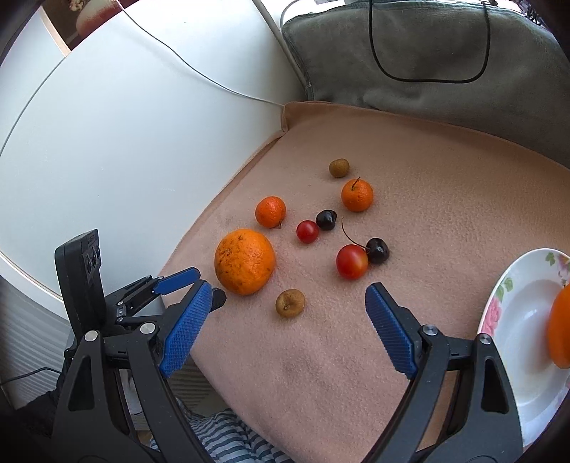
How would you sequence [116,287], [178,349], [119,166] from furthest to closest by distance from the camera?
[116,287] → [119,166] → [178,349]

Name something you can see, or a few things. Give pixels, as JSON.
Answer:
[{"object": "flowered plate", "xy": [513, 285]}]

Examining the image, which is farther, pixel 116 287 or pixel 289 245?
pixel 116 287

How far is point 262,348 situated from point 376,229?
0.566 ft

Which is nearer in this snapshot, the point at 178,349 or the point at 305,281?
the point at 178,349

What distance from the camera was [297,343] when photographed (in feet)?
0.611

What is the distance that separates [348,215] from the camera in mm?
249

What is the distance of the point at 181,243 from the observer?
363 mm

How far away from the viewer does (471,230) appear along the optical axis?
0.164m

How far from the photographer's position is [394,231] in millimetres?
209

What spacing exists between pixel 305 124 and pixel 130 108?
30.9 cm

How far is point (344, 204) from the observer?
244mm

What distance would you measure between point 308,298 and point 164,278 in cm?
16.3

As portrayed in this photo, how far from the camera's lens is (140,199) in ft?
0.936

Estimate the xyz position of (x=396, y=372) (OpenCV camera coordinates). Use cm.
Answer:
(8.9, 12.1, 13.3)

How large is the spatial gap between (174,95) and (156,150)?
88 mm

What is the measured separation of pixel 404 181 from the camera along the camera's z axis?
0.771ft

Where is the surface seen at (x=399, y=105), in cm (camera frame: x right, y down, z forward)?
(17.2, -18.1, 26.7)
